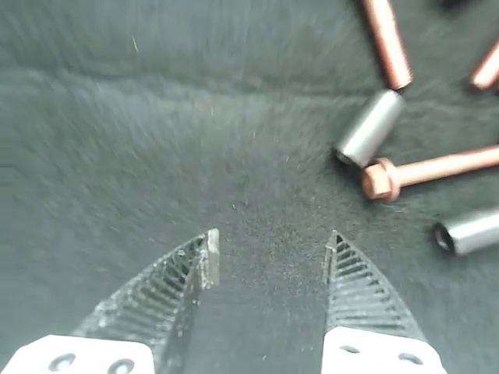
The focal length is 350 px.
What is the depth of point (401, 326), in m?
0.083
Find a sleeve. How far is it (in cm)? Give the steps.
Location: (370, 128)
Edge pixels: (346, 163), (397, 92)
Apparent span = √((397 - 346)² + (163 - 92)²) = 87 px
Physical span ≈ 3.5 cm
Distance from the camera = focal length × physical span / apparent span = 350 × 3.5 / 87 = 14.1 cm
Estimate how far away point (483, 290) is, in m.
0.174
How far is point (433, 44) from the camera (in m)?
0.159
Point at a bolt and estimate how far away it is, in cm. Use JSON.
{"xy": [433, 171], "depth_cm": 15.4}
